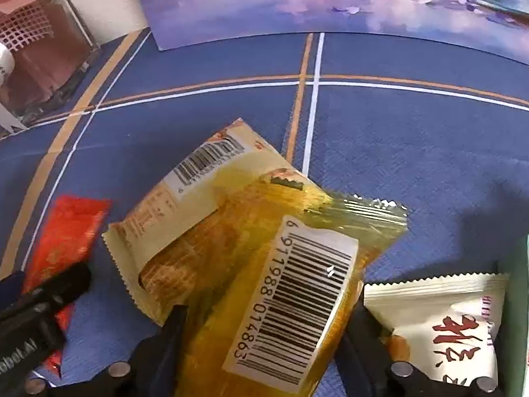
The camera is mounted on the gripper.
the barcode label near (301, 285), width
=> about 2.5 cm
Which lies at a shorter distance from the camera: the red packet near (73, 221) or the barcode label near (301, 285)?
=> the barcode label
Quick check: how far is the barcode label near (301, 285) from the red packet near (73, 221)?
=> about 16.6 cm
